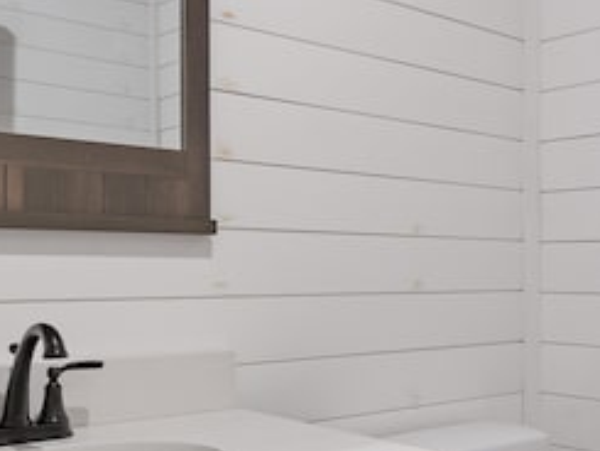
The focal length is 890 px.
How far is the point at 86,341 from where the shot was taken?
150 centimetres

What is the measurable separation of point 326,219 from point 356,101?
10.1 inches

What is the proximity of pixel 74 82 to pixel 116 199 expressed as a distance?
199 mm

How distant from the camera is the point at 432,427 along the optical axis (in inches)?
75.2

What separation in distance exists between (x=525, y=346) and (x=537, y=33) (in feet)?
2.56

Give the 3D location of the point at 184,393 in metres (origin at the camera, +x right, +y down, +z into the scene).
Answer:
(-0.19, 0.29, 1.55)

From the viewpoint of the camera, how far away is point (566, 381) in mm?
2047

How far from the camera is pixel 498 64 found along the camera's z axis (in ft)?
6.92

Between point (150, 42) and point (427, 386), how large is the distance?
0.91 metres

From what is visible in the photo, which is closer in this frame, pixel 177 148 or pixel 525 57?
pixel 177 148

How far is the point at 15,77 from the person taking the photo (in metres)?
1.49

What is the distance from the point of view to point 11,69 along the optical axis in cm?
148

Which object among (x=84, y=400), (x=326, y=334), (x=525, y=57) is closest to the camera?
(x=84, y=400)

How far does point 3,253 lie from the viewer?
1.44 meters

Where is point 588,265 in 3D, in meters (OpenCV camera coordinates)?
(0.68, 0.09, 2.00)

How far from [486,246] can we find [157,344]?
85 cm

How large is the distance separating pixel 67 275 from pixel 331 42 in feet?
2.27

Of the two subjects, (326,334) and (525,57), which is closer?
(326,334)

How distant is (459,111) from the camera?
2024 mm

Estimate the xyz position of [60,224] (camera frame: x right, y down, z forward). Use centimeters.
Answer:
(-36, 0, 147)

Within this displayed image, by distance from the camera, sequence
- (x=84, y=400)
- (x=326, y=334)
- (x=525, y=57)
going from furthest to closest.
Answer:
(x=525, y=57) > (x=326, y=334) > (x=84, y=400)

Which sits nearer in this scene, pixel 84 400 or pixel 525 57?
pixel 84 400

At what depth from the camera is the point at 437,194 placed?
1.97 meters
